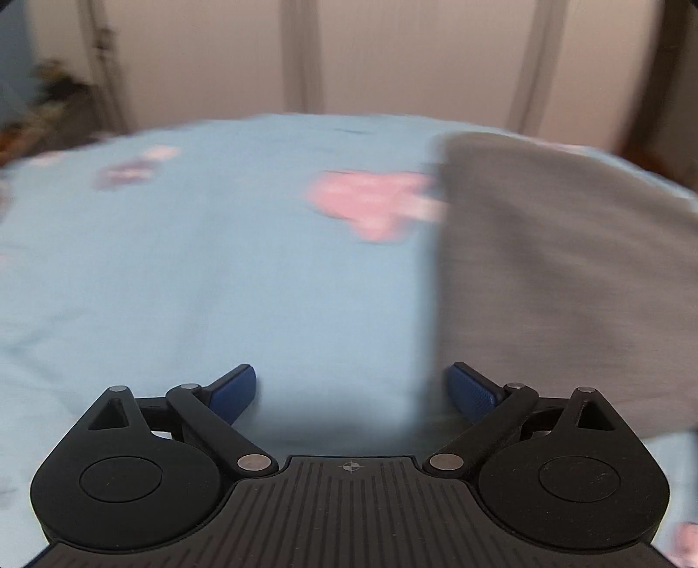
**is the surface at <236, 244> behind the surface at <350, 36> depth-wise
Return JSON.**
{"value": false}

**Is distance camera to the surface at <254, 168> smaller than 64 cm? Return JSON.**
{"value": true}

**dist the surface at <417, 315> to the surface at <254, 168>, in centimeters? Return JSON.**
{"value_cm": 19.9}

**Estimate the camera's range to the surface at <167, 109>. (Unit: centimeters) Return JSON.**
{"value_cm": 100.7}

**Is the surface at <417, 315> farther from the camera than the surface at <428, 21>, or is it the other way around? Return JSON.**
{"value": "surface at <428, 21>"}

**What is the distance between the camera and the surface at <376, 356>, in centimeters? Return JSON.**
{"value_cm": 16.5}

